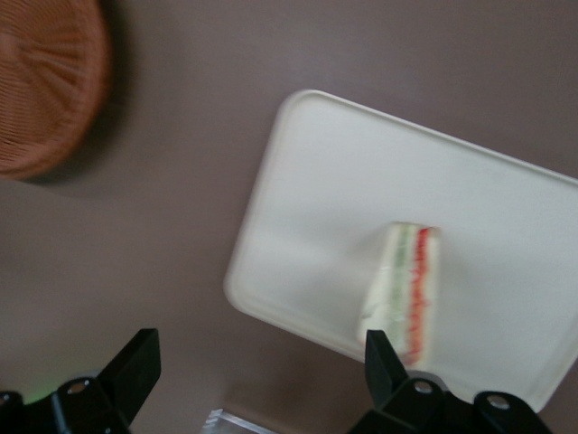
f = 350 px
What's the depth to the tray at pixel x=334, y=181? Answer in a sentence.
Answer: The estimated depth of the tray at pixel x=334, y=181 from the camera is 0.376 meters.
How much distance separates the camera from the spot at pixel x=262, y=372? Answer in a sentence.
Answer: By my estimate, the spot at pixel x=262, y=372 is 0.450 meters from the camera.
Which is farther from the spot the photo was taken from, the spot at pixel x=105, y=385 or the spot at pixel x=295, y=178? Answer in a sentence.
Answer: Of the spot at pixel x=105, y=385 and the spot at pixel x=295, y=178, the camera is farther from the spot at pixel x=295, y=178.
